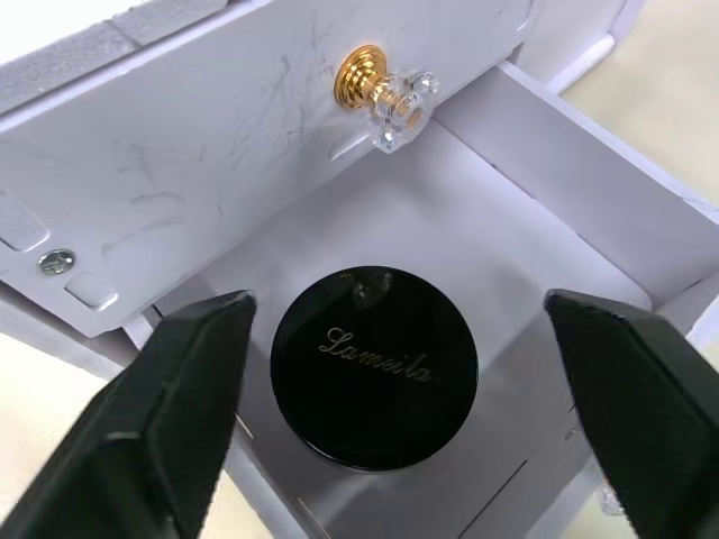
Measured across, the black compact at x=374, y=370 comes to 5.0 centimetres.
The distance from the camera to the black compact at x=374, y=370 is 10.4 centimetres.
